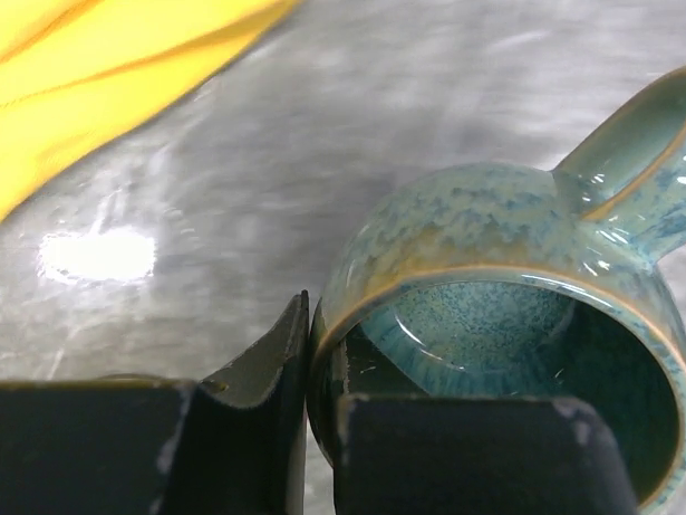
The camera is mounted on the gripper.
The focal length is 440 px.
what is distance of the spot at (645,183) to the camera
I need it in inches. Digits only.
3.6
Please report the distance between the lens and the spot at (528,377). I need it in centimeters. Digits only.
14.8
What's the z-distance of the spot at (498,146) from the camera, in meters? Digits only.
0.231
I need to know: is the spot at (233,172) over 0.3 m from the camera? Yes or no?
no
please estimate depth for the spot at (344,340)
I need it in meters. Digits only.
0.103
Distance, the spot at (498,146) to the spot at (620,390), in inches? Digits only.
5.7
